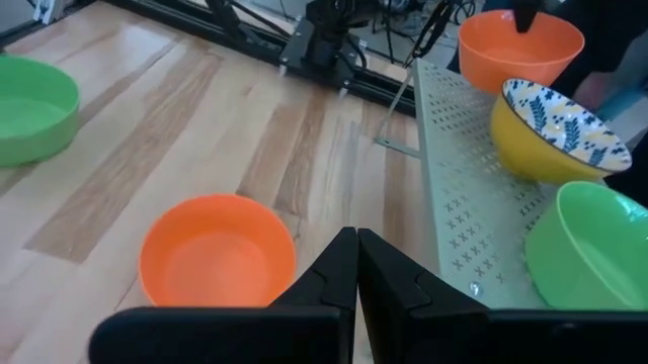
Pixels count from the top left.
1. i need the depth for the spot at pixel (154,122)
38.5 cm
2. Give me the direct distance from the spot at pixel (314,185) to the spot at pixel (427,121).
15.5 cm
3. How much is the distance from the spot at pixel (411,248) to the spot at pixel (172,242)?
25.4 cm
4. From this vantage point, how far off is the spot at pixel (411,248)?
38.5 cm
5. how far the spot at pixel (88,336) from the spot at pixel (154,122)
23.9 cm
